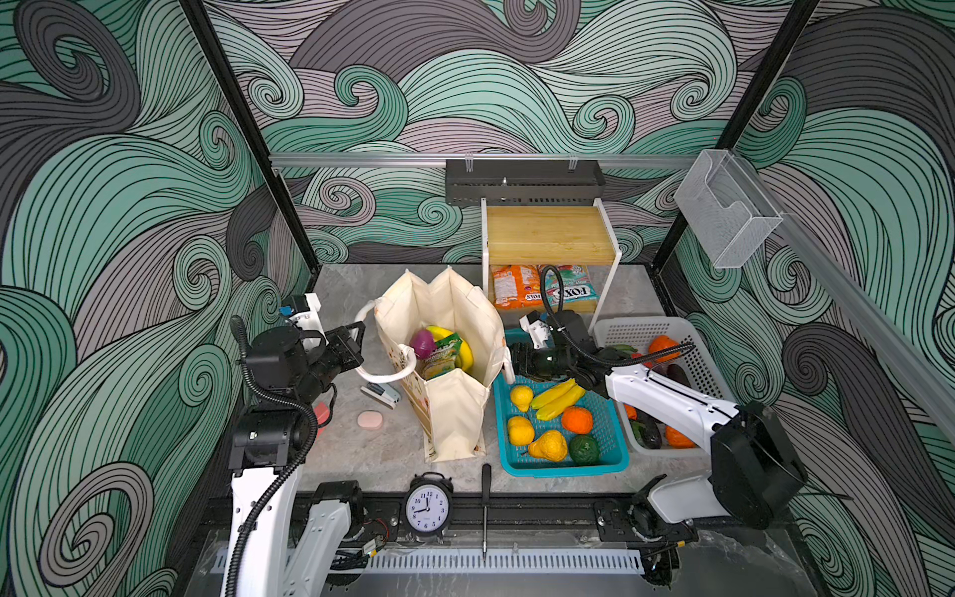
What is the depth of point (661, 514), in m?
0.624
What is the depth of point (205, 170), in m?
0.767
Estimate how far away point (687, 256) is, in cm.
112.0
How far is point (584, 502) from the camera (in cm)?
78.1
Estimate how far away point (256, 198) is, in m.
0.958
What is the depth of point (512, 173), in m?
0.965
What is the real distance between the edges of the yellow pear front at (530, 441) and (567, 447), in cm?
8.2
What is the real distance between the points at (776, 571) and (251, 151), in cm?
147.9
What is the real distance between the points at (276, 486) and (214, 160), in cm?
73.0
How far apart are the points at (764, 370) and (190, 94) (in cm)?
138.3
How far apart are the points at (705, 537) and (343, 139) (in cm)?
123.0
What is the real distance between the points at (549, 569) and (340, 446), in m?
0.516
